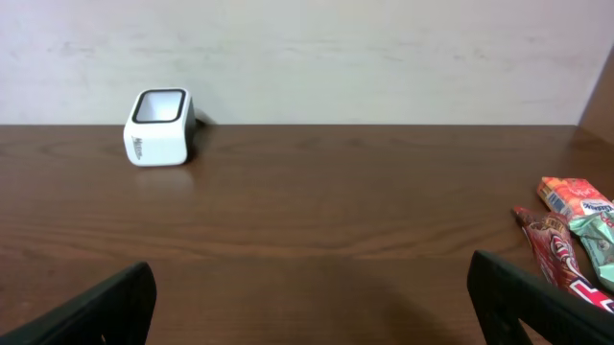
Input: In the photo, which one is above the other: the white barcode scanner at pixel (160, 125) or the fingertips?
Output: The white barcode scanner at pixel (160, 125)
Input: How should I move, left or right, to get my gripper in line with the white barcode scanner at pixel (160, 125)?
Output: Left
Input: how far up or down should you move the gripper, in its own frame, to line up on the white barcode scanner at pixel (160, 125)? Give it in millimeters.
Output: Down by 56 mm
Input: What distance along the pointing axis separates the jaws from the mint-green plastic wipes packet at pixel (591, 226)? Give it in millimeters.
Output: 205 mm
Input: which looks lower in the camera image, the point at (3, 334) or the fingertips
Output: The point at (3, 334)
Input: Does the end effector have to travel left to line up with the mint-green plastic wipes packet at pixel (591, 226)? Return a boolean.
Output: False
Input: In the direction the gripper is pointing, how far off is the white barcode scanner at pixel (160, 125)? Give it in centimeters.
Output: 37.0 cm
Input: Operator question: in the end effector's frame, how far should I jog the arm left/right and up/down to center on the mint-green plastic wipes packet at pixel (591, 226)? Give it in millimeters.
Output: Right by 305 mm, then down by 119 mm
